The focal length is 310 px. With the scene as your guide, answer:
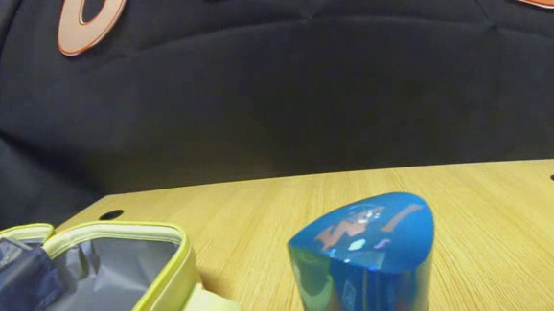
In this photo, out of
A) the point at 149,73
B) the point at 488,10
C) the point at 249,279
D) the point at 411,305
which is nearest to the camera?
the point at 411,305

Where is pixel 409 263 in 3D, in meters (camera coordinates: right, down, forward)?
(0.030, 0.029, 0.062)

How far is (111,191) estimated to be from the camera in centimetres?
70.1

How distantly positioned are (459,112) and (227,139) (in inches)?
17.37

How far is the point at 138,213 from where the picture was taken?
536mm

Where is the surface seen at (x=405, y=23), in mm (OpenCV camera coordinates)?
(199, -271, 457)

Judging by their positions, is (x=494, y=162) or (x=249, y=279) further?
(x=494, y=162)

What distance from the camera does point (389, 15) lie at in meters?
0.46

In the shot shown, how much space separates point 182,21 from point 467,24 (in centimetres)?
51.4

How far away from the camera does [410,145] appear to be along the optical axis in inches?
20.99

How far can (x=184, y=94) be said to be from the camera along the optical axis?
1.854 feet

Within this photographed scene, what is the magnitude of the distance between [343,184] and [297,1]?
0.38m

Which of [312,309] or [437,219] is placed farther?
[437,219]

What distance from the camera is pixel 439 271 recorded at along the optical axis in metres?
0.22

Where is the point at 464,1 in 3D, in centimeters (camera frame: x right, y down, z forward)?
(29.8, -33.8, 41.6)

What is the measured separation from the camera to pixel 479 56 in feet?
1.47

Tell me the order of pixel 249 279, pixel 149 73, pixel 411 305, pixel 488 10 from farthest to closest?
pixel 149 73 > pixel 488 10 > pixel 249 279 > pixel 411 305

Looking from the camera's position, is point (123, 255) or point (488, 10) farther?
point (488, 10)

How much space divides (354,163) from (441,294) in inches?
15.24

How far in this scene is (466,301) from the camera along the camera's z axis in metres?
0.18

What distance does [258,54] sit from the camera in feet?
1.71

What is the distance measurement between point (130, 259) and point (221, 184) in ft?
1.17

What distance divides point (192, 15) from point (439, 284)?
59.9cm
